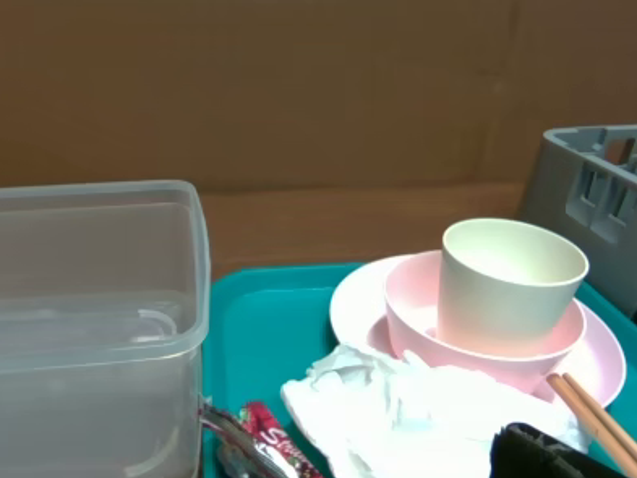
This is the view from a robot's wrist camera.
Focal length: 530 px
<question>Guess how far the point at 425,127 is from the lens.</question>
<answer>629 millimetres.</answer>
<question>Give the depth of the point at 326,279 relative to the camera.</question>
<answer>444 millimetres.</answer>
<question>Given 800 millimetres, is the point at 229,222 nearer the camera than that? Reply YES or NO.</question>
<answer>YES.</answer>
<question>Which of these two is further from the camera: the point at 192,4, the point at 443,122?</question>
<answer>The point at 443,122.</answer>
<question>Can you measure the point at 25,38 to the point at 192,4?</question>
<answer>176 millimetres.</answer>
